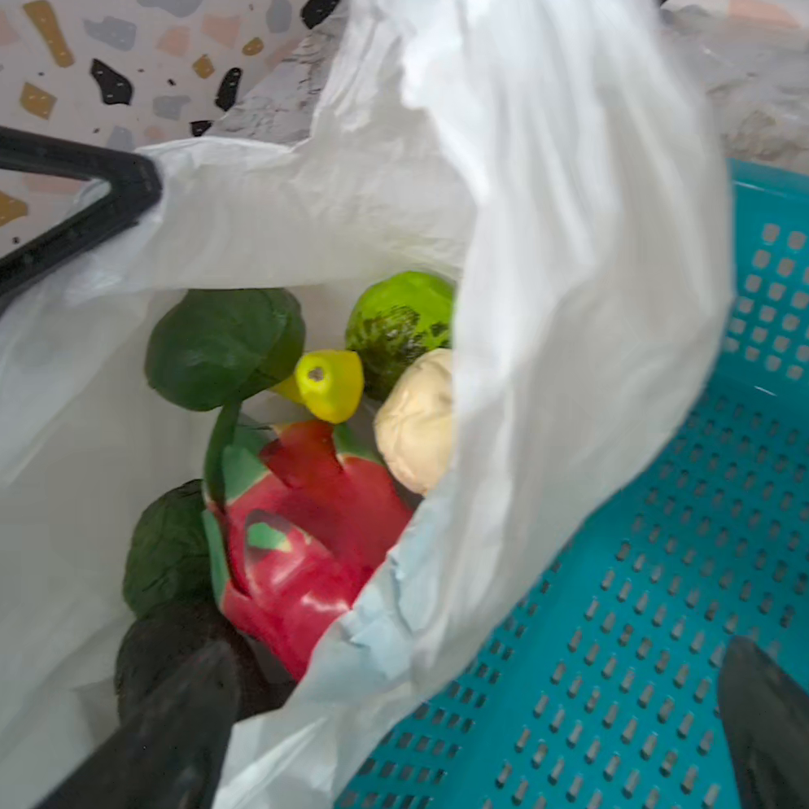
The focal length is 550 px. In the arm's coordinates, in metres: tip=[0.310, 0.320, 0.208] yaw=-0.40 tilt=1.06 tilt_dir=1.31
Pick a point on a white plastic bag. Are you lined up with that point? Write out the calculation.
White plastic bag: at (509, 155)
Spot straight below the gripper: (571, 708)
Error right in the picture ≈ 0.019 m (measured parallel to the ground, though from here the point appears left of the landing spot)
Error up in the picture ≈ 0.044 m
Picture right, in the arm's axes = (cos(yaw), sin(yaw)) = (cos(-0.40), sin(-0.40)) = (0.921, -0.389)
Picture up, in the arm's axes = (-sin(yaw), cos(yaw)) = (0.389, 0.921)
Move = error right * picture right + error up * picture up = 0.019 * (0.921, -0.389) + 0.044 * (0.389, 0.921) = (0.035, 0.033) m
Target = tip + move = (0.310, 0.320) + (0.035, 0.033) = (0.345, 0.353) m
Length of the move = sqrt(0.035^2 + 0.033^2) = 0.048 m
Lined up (within 0.02 m)? 0.048 >= 0.02, so no
